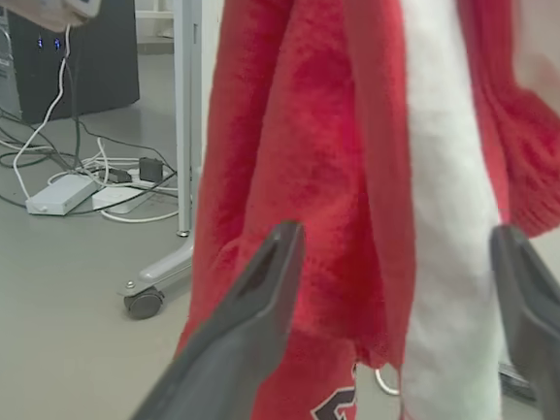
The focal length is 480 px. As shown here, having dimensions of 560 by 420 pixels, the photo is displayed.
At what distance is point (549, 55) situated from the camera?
9.5 centimetres

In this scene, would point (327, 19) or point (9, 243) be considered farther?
point (9, 243)

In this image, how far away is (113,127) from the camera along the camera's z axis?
1985mm

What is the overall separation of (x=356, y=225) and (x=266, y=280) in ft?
0.124

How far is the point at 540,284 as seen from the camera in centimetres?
7.7

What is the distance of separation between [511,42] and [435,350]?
0.071 m

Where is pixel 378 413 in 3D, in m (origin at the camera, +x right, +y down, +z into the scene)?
(0.156, 0.329, 0.752)

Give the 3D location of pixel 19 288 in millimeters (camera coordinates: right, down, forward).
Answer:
(-491, 152, 1056)

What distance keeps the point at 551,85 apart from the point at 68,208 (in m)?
1.386

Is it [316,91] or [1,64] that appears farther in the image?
[1,64]

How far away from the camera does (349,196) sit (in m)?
0.120

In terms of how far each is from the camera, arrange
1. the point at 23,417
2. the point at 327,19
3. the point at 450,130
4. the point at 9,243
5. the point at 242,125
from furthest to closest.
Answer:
1. the point at 9,243
2. the point at 23,417
3. the point at 242,125
4. the point at 327,19
5. the point at 450,130

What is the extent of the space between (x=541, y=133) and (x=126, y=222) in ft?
4.234

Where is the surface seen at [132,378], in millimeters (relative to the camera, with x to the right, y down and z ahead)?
(-229, 270, 832)

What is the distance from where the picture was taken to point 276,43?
5.06 inches

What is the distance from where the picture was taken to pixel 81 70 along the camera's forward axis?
197.1 centimetres

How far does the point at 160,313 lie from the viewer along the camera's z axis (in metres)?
0.983

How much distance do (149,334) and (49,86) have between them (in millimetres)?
1255

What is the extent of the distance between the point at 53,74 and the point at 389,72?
77.69 inches

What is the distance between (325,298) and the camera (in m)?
0.125

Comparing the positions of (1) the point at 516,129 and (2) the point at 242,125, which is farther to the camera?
(2) the point at 242,125

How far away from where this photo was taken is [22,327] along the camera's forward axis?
949 mm

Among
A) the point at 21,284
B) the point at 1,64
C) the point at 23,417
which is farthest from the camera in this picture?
the point at 1,64
